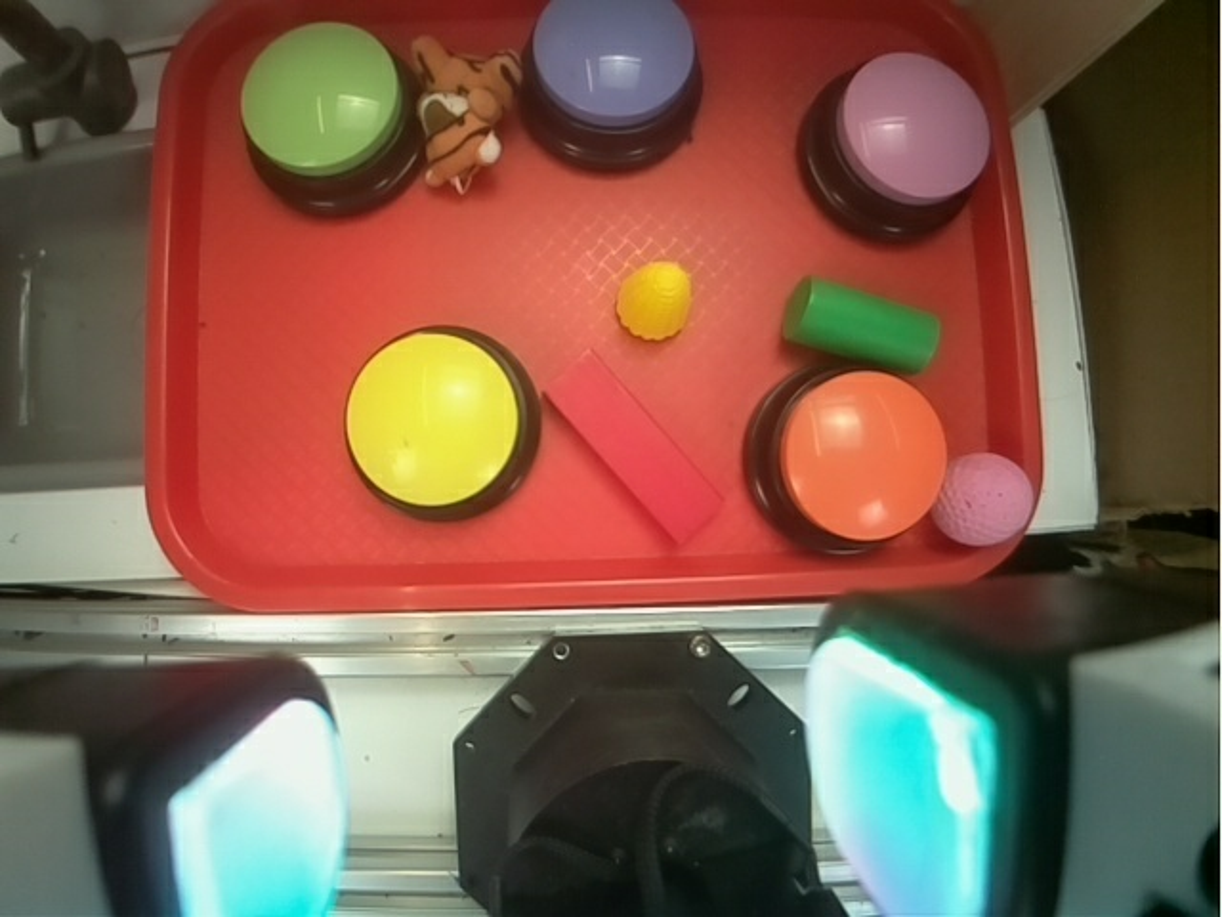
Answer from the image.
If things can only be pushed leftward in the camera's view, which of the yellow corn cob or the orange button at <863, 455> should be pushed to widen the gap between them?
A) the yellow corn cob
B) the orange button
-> A)
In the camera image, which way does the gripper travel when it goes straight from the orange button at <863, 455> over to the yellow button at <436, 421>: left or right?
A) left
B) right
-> A)
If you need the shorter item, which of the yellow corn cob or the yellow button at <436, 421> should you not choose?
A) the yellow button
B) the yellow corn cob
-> A)
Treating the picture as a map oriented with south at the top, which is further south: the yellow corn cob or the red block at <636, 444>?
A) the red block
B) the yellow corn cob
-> B)
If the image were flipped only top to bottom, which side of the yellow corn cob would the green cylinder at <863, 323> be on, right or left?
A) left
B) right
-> B)
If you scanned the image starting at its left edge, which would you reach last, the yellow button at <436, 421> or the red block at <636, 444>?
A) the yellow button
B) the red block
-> B)
